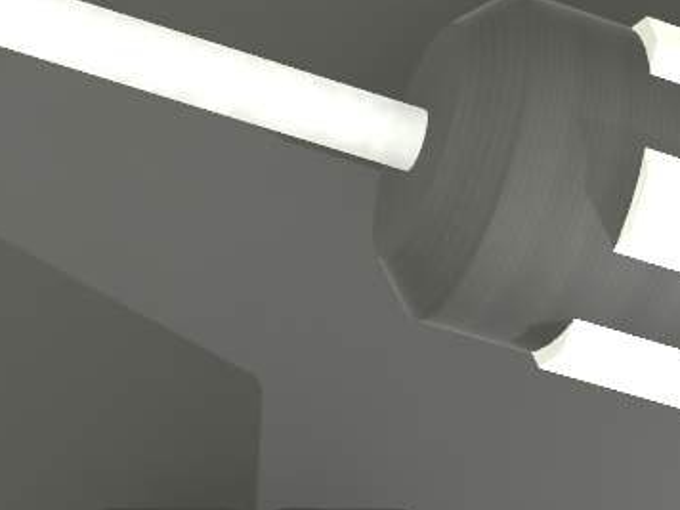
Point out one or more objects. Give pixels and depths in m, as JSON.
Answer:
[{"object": "screwdriver", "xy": [604, 199], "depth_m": 0.072}]

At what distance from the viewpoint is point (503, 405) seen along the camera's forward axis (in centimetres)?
10.4

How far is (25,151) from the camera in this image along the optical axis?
0.302ft

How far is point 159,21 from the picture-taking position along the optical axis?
88mm

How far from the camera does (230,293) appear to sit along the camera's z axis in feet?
0.322
